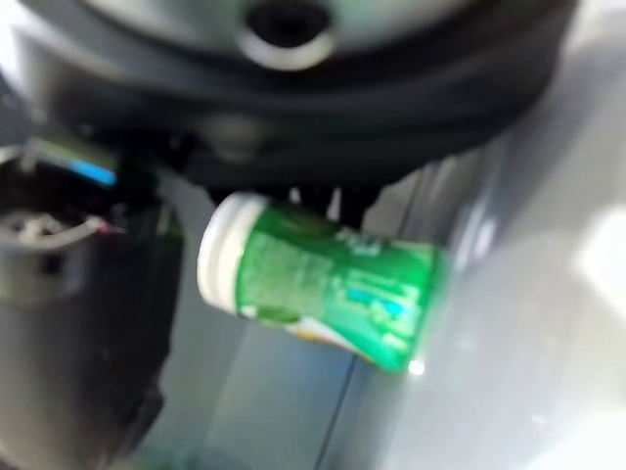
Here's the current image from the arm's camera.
Seen from the camera, the spot at pixel (x=504, y=262) lies at a depth of 13.8 cm.
The depth offset of the spot at pixel (x=568, y=116) relative to the spot at pixel (x=71, y=318) is 8.3 cm.
The front-to-back separation from the spot at pixel (x=398, y=105) back to the spot at pixel (x=601, y=172) is 5.5 cm.
The spot at pixel (x=529, y=449) has a depth from the camera of 9.7 cm.
